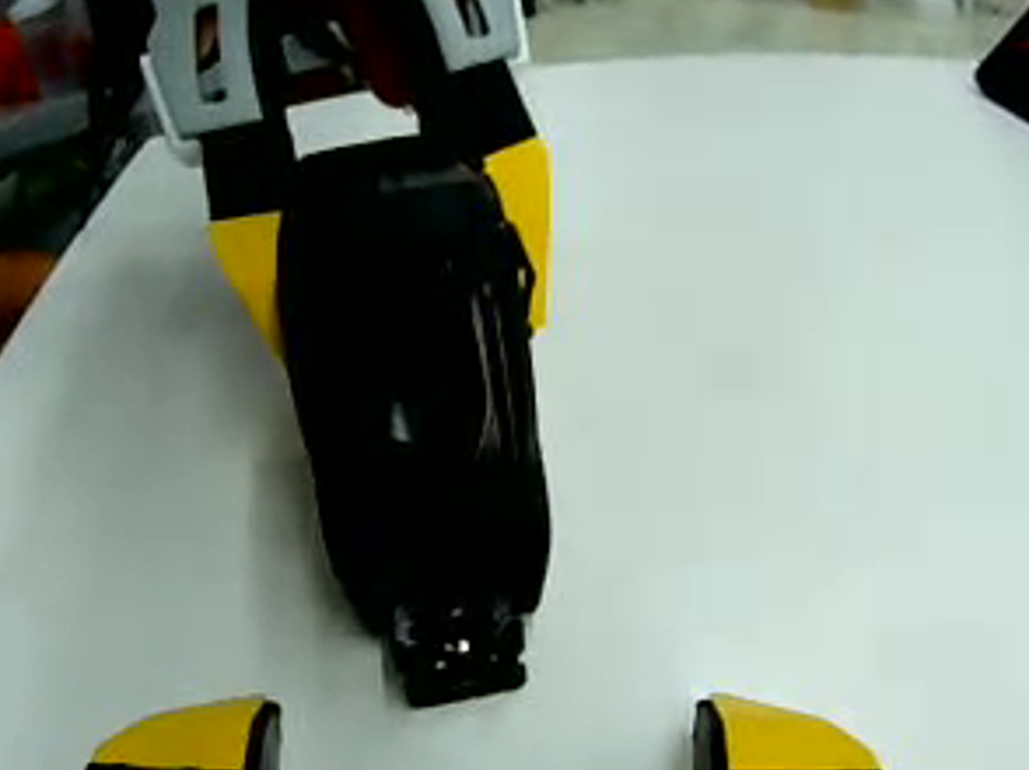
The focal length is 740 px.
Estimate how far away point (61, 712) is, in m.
0.133
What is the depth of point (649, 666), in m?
0.139
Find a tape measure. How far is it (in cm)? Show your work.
Position in the image: (421, 393)
Endpoints: (301, 429), (538, 414)
Size in pixels = √((538 - 301)² + (429 - 414)²) = 237 px
Actual size ≈ 4.5 cm
Depth = focal length · actual size / size in pixels = 740 · 4.5 / 237 = 14.1 cm
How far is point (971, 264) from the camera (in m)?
0.246
